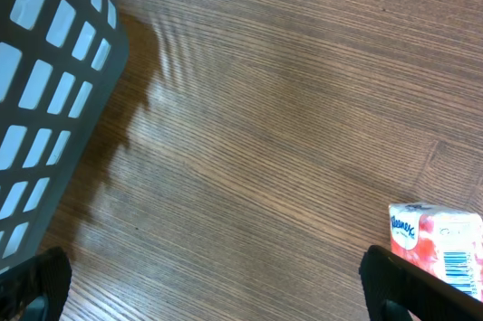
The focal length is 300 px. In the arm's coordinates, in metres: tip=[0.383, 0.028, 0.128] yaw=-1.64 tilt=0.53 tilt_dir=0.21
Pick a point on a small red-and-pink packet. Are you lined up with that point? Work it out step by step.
Small red-and-pink packet: pixel (437, 233)
Going straight down, the gripper lands at: (244, 210)
Offset right in the image ≈ 0.112 m
Offset up in the image ≈ -0.004 m
Image right, in the arm's axes = (cos(yaw), sin(yaw)) = (cos(-1.64), sin(-1.64)) = (-0.069, -0.998)
Image up, in the arm's axes = (-sin(yaw), cos(yaw)) = (0.998, -0.069)
Move = offset right × image right + offset up × image up = 0.112 × (-0.069, -0.998) + (-0.004) × (0.998, -0.069) = (-0.012, -0.112) m
Target = tip + move = (0.383, 0.028) + (-0.012, -0.112) = (0.371, -0.084) m
Distance to move = √((-0.012)² + (-0.112)²) = 0.113 m
Lined up (within 0.02 m)? 0.113 ≥ 0.02, so no
